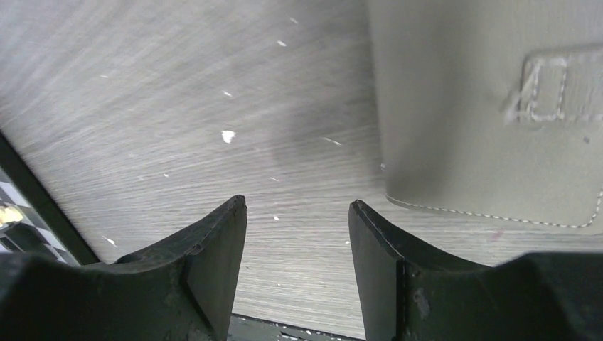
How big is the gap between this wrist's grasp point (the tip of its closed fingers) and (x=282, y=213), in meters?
0.05

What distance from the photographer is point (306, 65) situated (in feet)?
0.45

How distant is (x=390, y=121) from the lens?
12.8cm

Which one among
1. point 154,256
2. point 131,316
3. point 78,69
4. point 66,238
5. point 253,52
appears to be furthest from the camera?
point 66,238

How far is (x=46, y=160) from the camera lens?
1.024 ft

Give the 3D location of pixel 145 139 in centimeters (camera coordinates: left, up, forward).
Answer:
(11.3, 2.3, 22.0)

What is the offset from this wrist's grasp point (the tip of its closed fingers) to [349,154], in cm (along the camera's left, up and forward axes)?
(-2.6, 2.5, 0.4)

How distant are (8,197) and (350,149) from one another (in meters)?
0.44

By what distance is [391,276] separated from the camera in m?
0.08

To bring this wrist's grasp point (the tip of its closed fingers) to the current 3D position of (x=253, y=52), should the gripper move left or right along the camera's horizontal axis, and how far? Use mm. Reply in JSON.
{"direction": "left", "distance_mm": 20}

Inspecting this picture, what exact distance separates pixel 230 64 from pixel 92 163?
0.20 meters

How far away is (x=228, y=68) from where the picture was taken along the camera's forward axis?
6.14 inches

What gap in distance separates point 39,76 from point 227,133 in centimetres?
17.2

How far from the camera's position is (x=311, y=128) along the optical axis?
6.09 inches

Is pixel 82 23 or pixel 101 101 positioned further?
pixel 101 101

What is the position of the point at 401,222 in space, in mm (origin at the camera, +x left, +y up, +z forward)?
(-52, -27, 163)

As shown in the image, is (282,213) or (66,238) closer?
(282,213)

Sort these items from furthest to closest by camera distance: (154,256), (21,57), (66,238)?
(66,238) → (21,57) → (154,256)

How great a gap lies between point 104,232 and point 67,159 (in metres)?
0.11

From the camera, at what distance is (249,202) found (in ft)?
0.69

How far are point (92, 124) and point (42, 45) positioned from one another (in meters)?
0.06

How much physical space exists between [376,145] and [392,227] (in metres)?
0.05

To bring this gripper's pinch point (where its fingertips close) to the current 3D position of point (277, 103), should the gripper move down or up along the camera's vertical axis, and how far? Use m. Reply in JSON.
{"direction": "up", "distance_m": 0.051}

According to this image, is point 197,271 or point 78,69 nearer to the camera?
point 197,271

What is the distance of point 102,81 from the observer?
0.669 feet

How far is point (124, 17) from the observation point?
16.6 cm

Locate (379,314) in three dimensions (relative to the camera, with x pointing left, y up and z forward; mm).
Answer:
(-23, -43, 91)
